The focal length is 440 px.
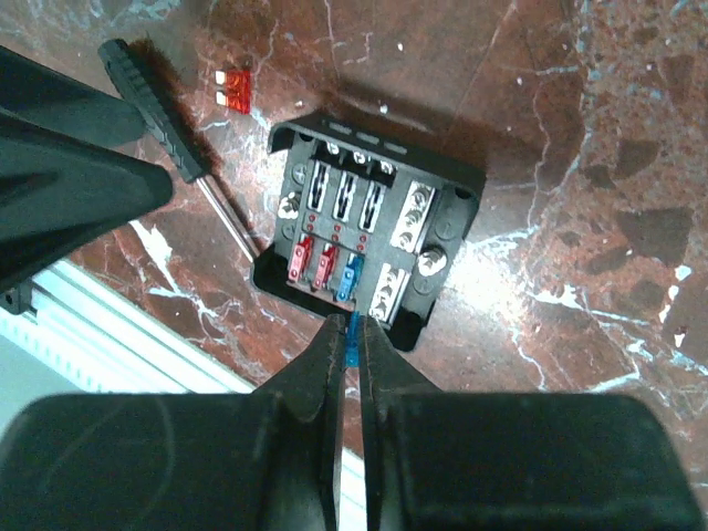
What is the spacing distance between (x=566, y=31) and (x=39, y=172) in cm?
17.8

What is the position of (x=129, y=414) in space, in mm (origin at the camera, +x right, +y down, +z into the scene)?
(-17, 11, 32)

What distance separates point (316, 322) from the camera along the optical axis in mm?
254

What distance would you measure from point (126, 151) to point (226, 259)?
82 mm

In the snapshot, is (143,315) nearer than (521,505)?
No

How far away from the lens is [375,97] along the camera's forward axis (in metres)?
0.185

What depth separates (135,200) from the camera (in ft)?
0.462

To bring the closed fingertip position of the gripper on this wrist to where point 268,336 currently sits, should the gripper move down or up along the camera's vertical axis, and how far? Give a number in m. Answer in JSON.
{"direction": "down", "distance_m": 0.025}

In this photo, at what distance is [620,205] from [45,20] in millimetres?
291

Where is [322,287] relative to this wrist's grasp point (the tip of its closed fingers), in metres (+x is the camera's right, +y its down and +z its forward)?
(-0.011, -0.009, 0.058)

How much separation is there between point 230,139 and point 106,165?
0.308 feet

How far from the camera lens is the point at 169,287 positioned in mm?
284

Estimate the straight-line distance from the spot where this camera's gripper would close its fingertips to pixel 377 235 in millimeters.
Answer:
51

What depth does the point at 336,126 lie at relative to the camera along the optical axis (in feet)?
0.601

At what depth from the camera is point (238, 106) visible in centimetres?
20.6

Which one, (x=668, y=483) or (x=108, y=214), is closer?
(x=668, y=483)

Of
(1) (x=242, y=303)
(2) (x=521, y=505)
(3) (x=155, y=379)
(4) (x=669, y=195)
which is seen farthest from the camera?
(3) (x=155, y=379)

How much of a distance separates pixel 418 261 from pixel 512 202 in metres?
0.047

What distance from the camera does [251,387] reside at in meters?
0.300

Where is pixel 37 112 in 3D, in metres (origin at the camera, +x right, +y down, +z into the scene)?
(-0.121, -0.060, 0.163)

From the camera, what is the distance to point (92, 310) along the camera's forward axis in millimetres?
324

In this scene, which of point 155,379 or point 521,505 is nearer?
point 521,505

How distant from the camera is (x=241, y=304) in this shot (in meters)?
0.269

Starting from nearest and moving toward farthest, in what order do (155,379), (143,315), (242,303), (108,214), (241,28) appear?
(108,214) < (241,28) < (242,303) < (143,315) < (155,379)

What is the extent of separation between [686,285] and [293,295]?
171 millimetres

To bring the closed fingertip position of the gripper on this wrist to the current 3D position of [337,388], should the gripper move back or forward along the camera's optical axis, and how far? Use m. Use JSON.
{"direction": "back", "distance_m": 0.061}

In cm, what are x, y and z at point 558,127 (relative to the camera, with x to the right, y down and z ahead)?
(7.8, -5.5, 16.7)
